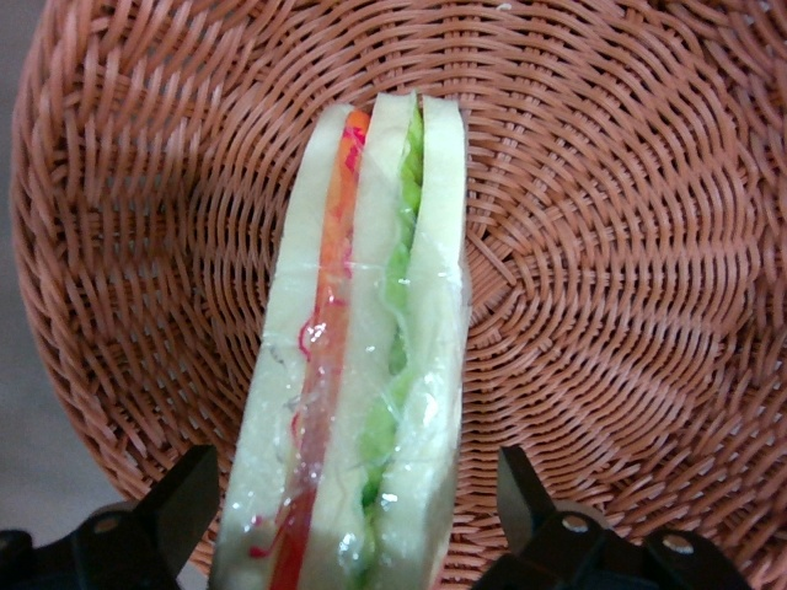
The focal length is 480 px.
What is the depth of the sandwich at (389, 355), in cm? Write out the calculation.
Real span ≈ 5.2 cm
Endpoints: (262, 332), (461, 368)
Span in pixels = √((461 − 262)² + (368 − 332)²) = 202 px
Distance = focal length × real span ÷ span in pixels = 480 × 5.2 ÷ 202 = 12.4 cm
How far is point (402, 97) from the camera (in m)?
0.151
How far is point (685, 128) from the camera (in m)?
0.161
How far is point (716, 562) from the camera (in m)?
0.092
